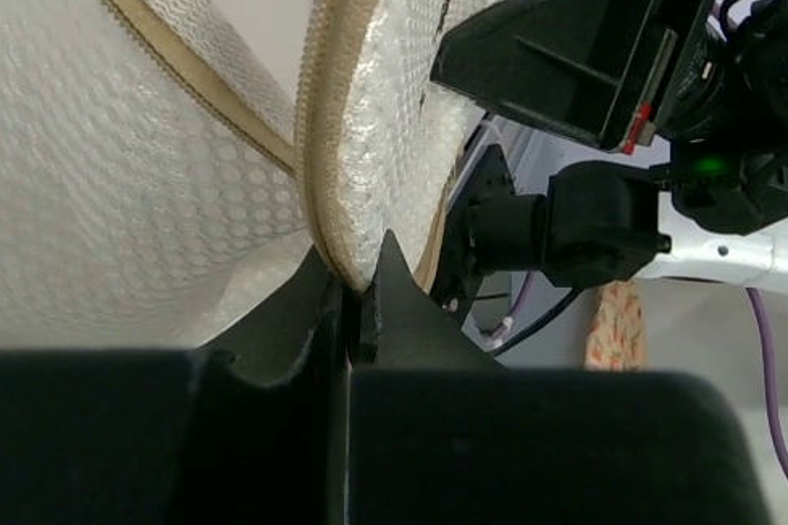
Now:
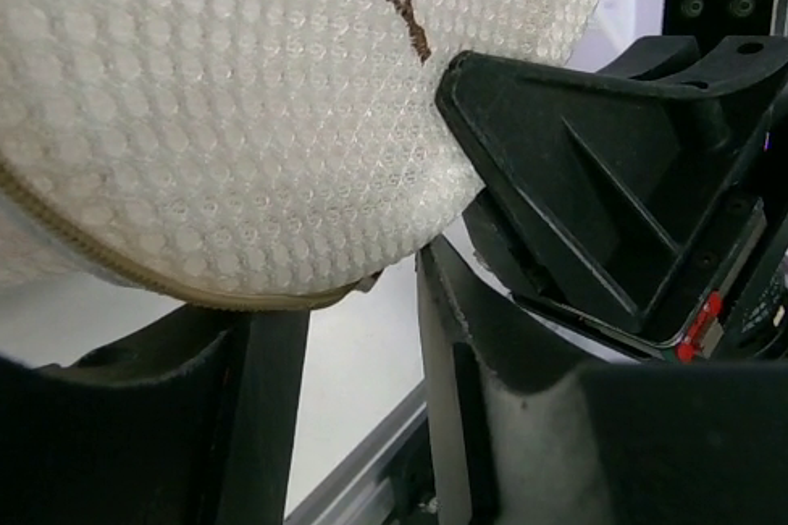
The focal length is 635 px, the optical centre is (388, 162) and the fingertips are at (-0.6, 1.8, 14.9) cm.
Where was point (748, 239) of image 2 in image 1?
[663, 57]
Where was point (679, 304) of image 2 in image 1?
[621, 121]
